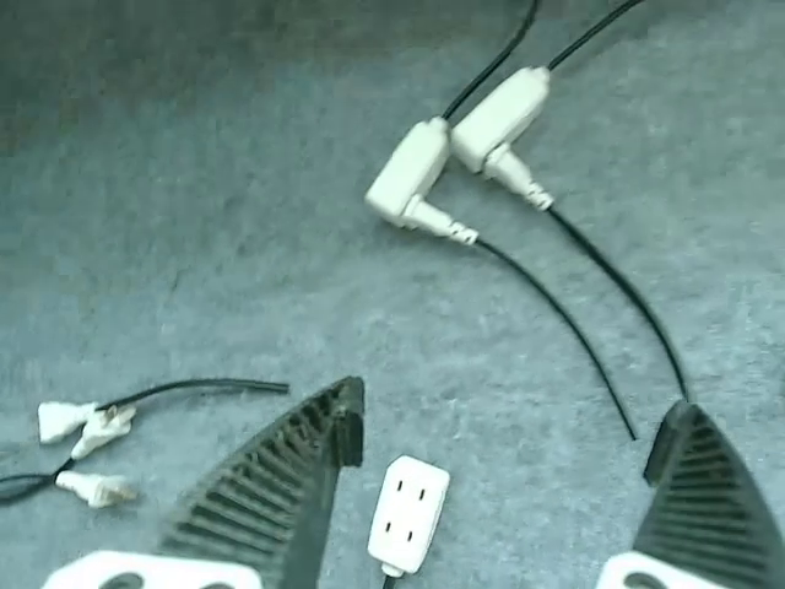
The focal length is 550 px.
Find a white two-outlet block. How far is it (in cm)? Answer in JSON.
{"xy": [415, 485], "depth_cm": 27.7}
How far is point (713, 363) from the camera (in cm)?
26.6
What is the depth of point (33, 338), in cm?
36.5
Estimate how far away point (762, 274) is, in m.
0.26
